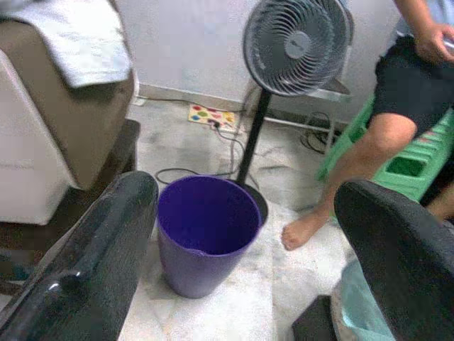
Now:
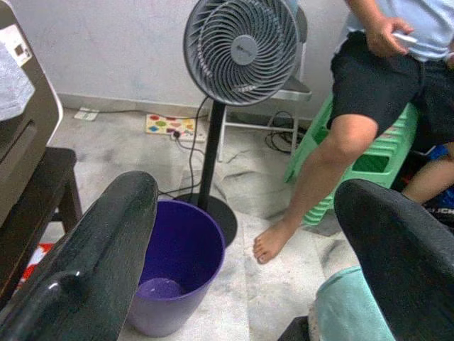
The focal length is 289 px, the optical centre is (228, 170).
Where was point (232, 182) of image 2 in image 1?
[265, 173]
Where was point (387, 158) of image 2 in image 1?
[423, 163]
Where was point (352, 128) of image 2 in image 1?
[391, 126]
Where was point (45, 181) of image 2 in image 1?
[117, 144]
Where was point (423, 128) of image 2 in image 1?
out of view
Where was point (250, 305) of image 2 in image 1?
[275, 285]
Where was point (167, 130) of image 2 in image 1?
[208, 120]
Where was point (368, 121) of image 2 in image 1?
[408, 121]
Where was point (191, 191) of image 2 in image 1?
[228, 177]
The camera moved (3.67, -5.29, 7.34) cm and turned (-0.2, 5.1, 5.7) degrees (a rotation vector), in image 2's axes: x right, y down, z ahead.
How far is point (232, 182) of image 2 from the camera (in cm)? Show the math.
Match in image 1: (265, 173)
Lens distortion: small
Corrected for the turn = (265, 173) rotated by (0.2, -5.1, -5.7) degrees = (239, 170)
Shift in y = 170 - 182 = -12 px
Pixels from centre = 170 - 170 = 0 px
Depth = (focal length * move down - pixels from centre * move ahead) / shift = (289 * (-5.29) - 0 * 7.34) / (-12) = (-1528.81 - 0) / (-12) = -1528.81 / (-12) = 127.4 cm
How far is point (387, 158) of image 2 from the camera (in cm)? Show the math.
Match in image 1: (423, 163)
Lens distortion: small
Corrected for the turn = (423, 163) rotated by (0.2, -5.1, -5.7) degrees = (386, 145)
Shift in y = 145 - 158 = -13 px
Pixels from centre = 145 - 170 = -25 px
Depth = (focal length * move down - pixels from centre * move ahead) / shift = (289 * (-5.29) - (-25) * 7.34) / (-13) = (-1528.81 - (-183.5)) / (-13) = -1345.31 / (-13) = 103.5 cm
